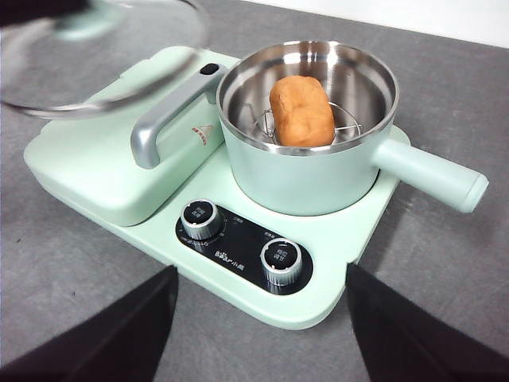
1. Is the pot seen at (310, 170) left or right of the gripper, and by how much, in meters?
0.039 meters right.
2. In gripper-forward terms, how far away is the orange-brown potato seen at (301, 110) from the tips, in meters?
0.206 meters.
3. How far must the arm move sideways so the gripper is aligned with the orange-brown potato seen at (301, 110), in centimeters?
3.4 centimeters right.
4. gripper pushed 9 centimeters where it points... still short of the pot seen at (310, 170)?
Yep.
